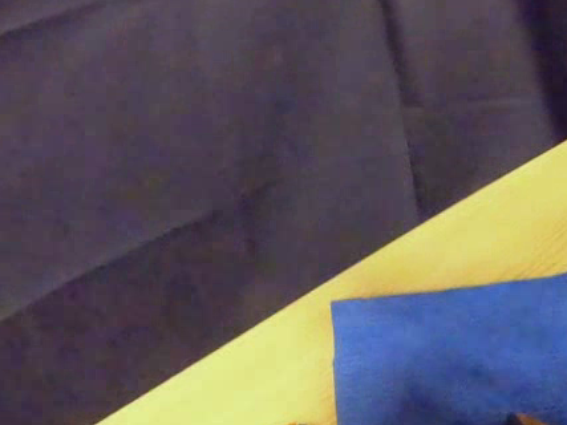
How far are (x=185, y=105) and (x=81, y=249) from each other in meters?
0.23

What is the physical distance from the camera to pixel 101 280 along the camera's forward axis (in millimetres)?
529

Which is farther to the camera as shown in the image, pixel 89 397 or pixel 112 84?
pixel 89 397

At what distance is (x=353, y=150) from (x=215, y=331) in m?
0.36

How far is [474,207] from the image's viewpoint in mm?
261

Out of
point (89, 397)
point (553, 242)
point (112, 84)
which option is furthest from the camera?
point (89, 397)

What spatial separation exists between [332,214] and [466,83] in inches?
11.35

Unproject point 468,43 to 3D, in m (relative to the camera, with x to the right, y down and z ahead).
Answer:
(0.232, -0.280, 0.511)

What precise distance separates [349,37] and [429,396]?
50.8cm

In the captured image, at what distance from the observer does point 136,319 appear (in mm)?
563

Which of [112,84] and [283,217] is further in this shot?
[283,217]

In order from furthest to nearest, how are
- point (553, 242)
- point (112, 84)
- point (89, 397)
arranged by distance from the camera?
point (89, 397), point (112, 84), point (553, 242)

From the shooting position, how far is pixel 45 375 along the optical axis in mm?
529

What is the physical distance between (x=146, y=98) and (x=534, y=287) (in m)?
0.46

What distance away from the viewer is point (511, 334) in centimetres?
15.9

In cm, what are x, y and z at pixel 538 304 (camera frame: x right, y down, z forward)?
(11.8, 4.7, 16.7)

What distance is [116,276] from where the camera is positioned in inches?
21.06

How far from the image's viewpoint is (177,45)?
464mm

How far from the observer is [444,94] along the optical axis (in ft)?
1.81

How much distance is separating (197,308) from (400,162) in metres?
0.38

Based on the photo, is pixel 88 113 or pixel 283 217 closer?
pixel 88 113

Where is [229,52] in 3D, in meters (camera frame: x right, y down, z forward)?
(-0.077, -0.221, 0.486)

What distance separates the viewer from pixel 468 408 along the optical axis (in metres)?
0.14
